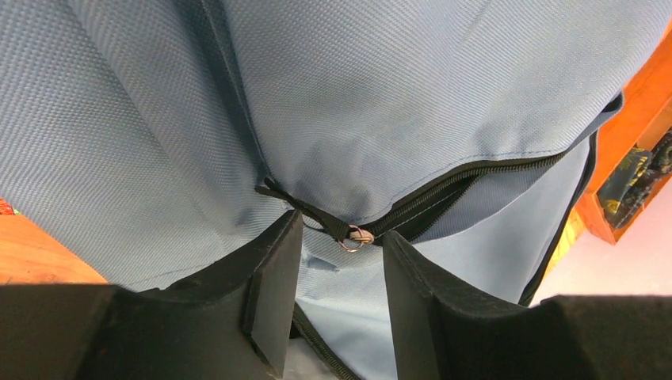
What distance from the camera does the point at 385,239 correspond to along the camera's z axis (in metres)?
0.126

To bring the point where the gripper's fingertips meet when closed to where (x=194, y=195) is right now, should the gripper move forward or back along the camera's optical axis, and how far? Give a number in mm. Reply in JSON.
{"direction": "back", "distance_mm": 24}

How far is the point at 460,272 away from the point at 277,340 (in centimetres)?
20.0

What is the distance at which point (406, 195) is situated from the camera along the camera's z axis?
0.585 feet

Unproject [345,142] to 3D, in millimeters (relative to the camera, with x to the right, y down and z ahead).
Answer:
(1, -21, 141)

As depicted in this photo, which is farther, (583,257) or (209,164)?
(583,257)

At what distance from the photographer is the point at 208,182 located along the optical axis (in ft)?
0.403

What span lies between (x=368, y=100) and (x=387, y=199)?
0.059m

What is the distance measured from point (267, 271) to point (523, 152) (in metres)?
0.156

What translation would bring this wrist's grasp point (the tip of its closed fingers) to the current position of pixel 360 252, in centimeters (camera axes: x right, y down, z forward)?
(1.0, 1.1, 2.3)

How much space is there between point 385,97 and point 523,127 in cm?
9.3

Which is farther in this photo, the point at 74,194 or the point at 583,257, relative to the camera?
the point at 583,257

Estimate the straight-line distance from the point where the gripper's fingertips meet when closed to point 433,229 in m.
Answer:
0.061

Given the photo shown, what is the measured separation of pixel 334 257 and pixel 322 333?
0.097 meters

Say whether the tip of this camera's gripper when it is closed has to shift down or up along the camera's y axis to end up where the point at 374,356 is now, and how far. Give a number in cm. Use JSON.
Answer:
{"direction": "down", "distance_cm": 10.5}

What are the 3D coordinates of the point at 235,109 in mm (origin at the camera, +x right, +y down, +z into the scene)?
(-34, -27, 110)

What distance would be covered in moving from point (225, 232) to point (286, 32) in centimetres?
8.9

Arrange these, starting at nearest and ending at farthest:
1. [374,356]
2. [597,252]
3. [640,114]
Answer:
[374,356]
[640,114]
[597,252]

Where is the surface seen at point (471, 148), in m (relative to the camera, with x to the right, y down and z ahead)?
(0.071, -0.025, 0.188)

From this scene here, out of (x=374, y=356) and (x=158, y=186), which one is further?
(x=374, y=356)

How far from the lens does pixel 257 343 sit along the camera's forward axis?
8.3 centimetres

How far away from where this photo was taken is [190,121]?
0.102 metres

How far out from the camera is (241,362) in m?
0.071

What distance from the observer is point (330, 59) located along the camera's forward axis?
4.01 inches

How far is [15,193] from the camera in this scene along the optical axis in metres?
0.104

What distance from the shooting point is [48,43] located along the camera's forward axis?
73 mm

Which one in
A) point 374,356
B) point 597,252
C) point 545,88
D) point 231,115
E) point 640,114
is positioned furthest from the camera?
point 597,252
